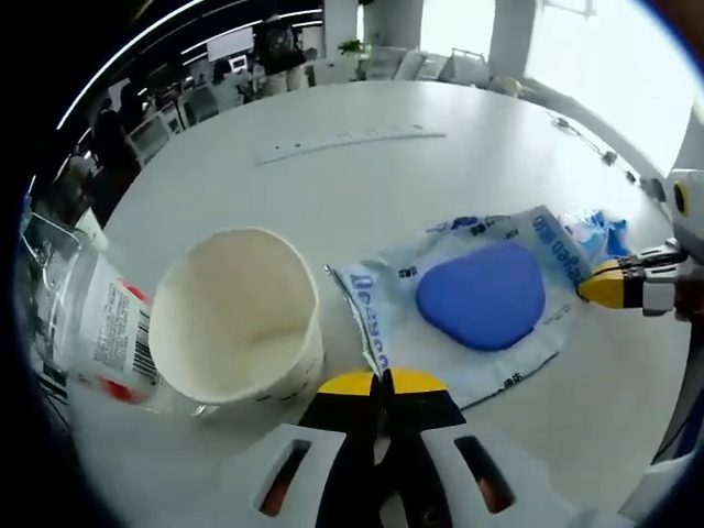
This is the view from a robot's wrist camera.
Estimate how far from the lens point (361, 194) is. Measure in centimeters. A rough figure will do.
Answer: 22
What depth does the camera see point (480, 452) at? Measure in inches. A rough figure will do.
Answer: 2
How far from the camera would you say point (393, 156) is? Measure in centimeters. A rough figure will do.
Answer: 27
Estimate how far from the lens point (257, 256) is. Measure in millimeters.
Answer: 90
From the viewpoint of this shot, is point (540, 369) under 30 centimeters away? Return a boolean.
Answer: true
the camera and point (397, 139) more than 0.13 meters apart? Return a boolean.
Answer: true
